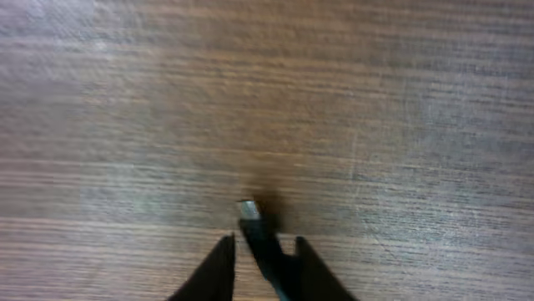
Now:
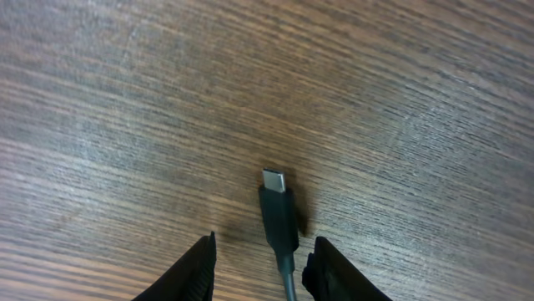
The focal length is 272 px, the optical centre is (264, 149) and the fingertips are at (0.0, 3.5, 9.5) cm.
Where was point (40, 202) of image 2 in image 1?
[68, 265]
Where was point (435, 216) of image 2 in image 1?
[423, 205]
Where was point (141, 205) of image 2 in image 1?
[151, 250]
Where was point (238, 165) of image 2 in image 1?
[222, 198]
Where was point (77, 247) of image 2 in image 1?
[107, 298]
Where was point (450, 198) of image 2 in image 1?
[432, 184]
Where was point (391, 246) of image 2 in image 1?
[389, 240]
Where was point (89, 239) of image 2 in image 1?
[116, 288]
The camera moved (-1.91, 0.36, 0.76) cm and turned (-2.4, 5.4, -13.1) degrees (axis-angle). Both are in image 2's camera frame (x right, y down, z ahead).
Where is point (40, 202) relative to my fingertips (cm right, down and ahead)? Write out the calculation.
In image 1: (68, 265)
Lens distortion: small
Without the rotation = (68, 265) rotated by (2.4, -5.4, 13.1) degrees = (7, 207)
Disparity in x = 7 - 40 = -33 px
Pixels from centre = 7 - 264 = -257 px
Depth = (focal length · move right - pixels from centre · move ahead) / disparity = (272 · (-1.91) - (-257) · 0.76) / (-33) = (-519.52 - (-195.32)) / (-33) = -324.2 / (-33) = 9.8 cm
Right of the camera = (x - centre x) · depth / focal length = (40 - 264) · 9.8 / 272 = -8.1 cm
Down from the camera = (y - centre y) · depth / focal length = (202 - 149) · 9.8 / 272 = 1.9 cm
From the fingertips = (right, down, depth) - fingertips = (-8.1, 1.9, 9.8) - (0.0, 3.5, 9.5) = (-8.1, -1.6, 0.3) cm
Between the fingers? no
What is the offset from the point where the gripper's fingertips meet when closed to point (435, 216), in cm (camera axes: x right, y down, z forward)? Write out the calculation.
In image 1: (423, 205)
Lens distortion: small
Without the rotation = (423, 205) rotated by (2.4, -5.4, 13.1) degrees = (375, 221)
Disparity in x = 375 - 435 = -60 px
Pixels from centre = 375 - 264 = 111 px
Depth = (focal length · move right - pixels from centre · move ahead) / disparity = (272 · (-1.91) - 111 · 0.76) / (-60) = (-519.52 - 84.36) / (-60) = -603.88 / (-60) = 10.1 cm
Right of the camera = (x - centre x) · depth / focal length = (435 - 264) · 10.1 / 272 = 6.3 cm
Down from the camera = (y - centre y) · depth / focal length = (216 - 149) · 10.1 / 272 = 2.5 cm
From the fingertips = (right, down, depth) - fingertips = (6.3, 2.5, 10.1) - (0.0, 3.5, 9.5) = (6.3, -1.0, 0.6) cm
Between the fingers? no
